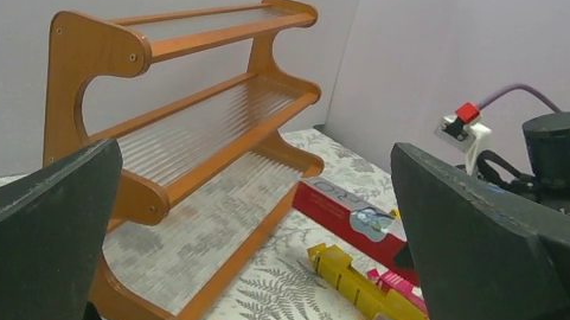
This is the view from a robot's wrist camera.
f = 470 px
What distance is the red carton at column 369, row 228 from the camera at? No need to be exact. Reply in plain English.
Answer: The depth of the red carton at column 369, row 228 is 55 cm.
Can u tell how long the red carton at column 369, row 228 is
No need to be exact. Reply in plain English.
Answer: The real-world length of the red carton at column 369, row 228 comes to approximately 15 cm.
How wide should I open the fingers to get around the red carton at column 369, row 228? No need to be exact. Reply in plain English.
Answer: Edge to edge, the red carton at column 369, row 228 spans 5 cm.
